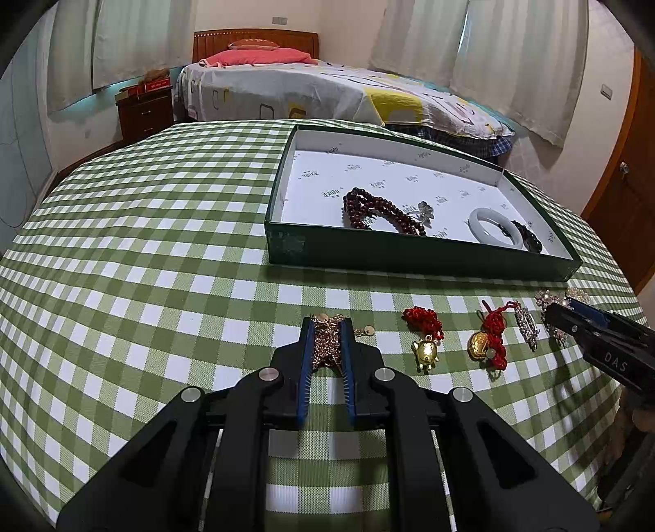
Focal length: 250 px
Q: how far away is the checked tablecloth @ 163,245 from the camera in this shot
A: Approximately 0.164m.
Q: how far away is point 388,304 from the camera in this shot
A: Approximately 0.154m.
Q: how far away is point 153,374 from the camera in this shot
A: Approximately 0.101m.
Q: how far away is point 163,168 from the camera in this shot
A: Approximately 0.248m.
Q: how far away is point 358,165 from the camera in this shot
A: Approximately 0.286m.
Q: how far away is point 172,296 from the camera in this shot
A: Approximately 0.136m.
